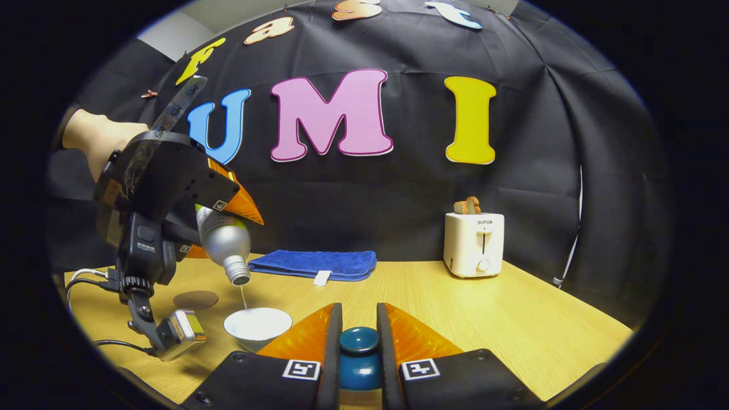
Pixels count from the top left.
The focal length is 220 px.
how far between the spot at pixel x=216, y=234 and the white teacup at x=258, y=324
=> 5.4 in
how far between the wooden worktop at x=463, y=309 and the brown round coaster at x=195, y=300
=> 20.4 in
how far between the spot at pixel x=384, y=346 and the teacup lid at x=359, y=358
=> 0.7 in
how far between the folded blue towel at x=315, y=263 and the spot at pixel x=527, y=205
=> 27.1 in
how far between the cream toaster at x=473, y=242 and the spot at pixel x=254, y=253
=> 30.2 in
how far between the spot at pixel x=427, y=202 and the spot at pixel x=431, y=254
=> 7.8 in
